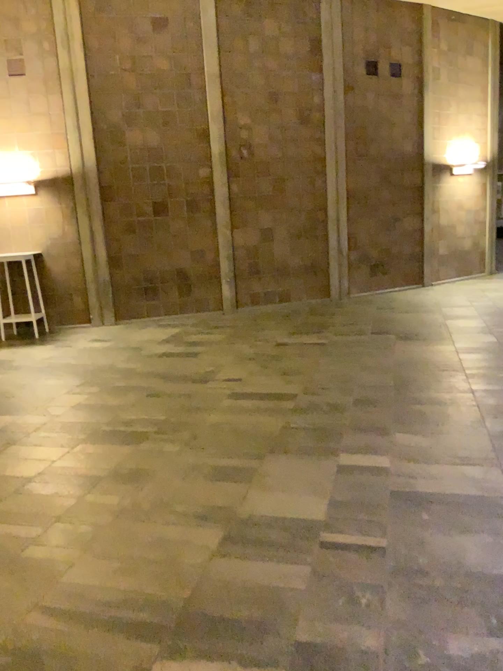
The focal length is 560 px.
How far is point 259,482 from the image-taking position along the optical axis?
10.4 ft

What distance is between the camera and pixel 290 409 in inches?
173

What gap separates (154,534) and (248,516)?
1.55 ft

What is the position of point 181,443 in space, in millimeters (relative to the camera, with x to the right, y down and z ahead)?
(-478, 788, 3826)

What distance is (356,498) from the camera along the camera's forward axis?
2916 millimetres

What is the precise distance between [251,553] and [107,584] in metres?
0.63

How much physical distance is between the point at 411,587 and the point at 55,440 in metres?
2.73

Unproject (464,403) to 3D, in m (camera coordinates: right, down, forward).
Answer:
(1.60, 0.57, 4.19)

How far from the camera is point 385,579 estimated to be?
226 cm

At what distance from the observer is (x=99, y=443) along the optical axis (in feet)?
12.8

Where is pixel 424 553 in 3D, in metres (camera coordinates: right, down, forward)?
(0.75, 0.97, 2.42)

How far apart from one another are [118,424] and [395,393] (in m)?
2.22

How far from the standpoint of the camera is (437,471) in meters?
3.15

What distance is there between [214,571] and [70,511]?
3.25 feet

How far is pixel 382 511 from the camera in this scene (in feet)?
9.10

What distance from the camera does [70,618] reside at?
214 cm

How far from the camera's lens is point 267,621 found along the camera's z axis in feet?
6.81
